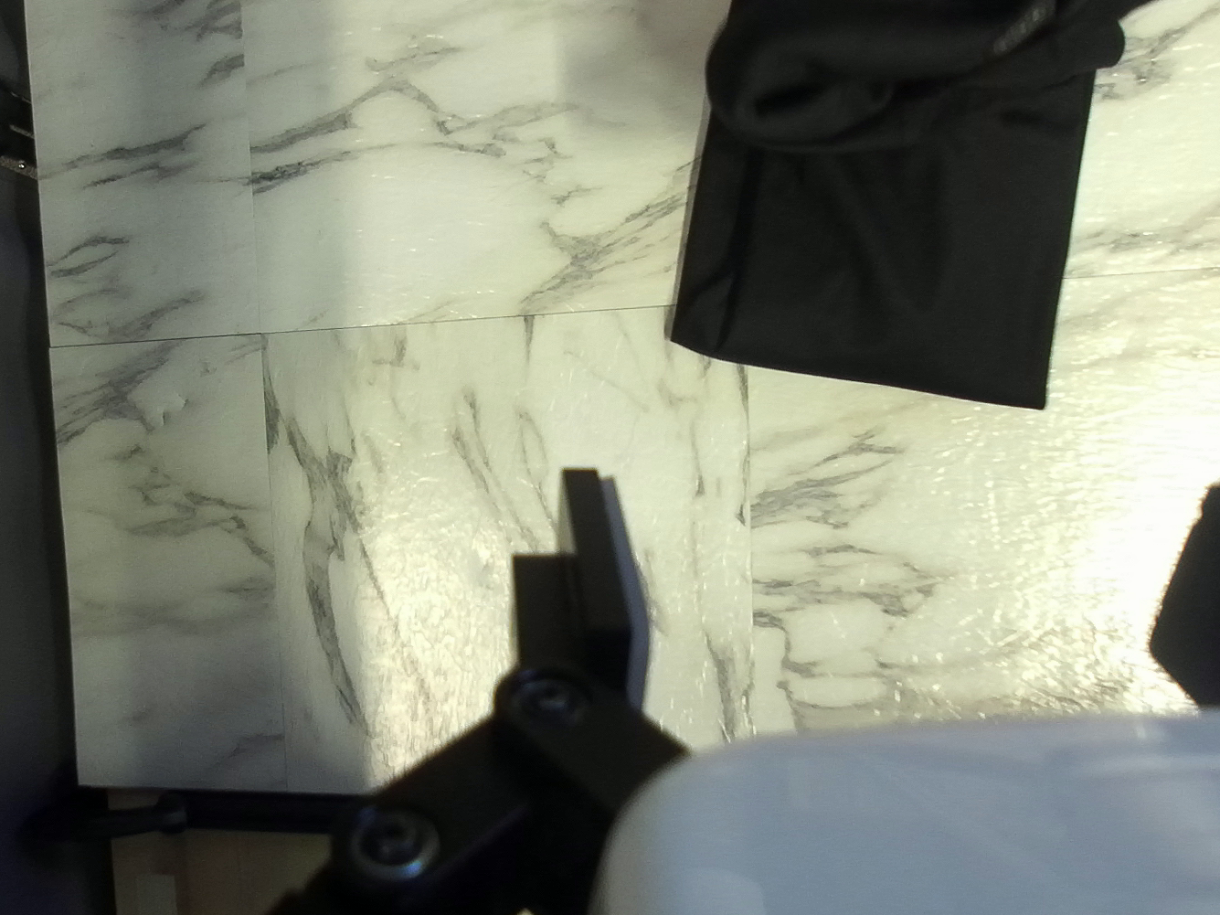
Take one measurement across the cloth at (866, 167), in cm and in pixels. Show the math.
Physical size ~ 20.1 cm
Endpoints: (705, 142), (1073, 199)
Size in pixels = sqrt((1073 - 705)**2 + (199 - 142)**2) = 372 px
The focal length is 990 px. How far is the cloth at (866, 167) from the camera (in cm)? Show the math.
Depth = focal length * physical size / size in pixels = 990 * 20.1 / 372 = 53.5 cm
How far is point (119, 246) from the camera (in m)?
0.662
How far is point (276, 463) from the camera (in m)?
0.653
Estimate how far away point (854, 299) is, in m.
0.559
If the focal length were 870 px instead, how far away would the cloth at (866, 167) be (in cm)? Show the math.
Depth = focal length * physical size / size in pixels = 870 * 20.1 / 372 = 47.0 cm
